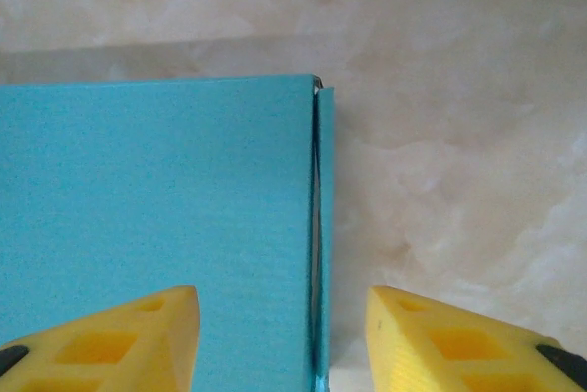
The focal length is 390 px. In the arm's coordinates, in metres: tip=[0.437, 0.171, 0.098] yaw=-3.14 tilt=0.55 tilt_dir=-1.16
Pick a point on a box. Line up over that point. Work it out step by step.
Box: pixel (141, 202)
Spot straight below the gripper: (315, 259)
Gap right in the image ≈ -0.071 m
Gap up in the image ≈ 0.020 m
Image right, in the arm's axes = (cos(yaw), sin(yaw)) = (cos(-3.14), sin(-3.14)) = (-1.000, -0.002)
Image up, in the arm's axes = (-sin(yaw), cos(yaw)) = (0.002, -1.000)
Move = gap right × image right + gap up × image up = -0.071 × (-1.000, -0.002) + 0.020 × (0.002, -1.000) = (0.071, -0.020) m
Target = tip + move = (0.437, 0.171) + (0.071, -0.020) = (0.508, 0.151) m
Distance to move = √(0.071² + (-0.020)²) = 0.074 m
Lined up before moving (within 0.02 m)? 0.074 ≥ 0.02, so no
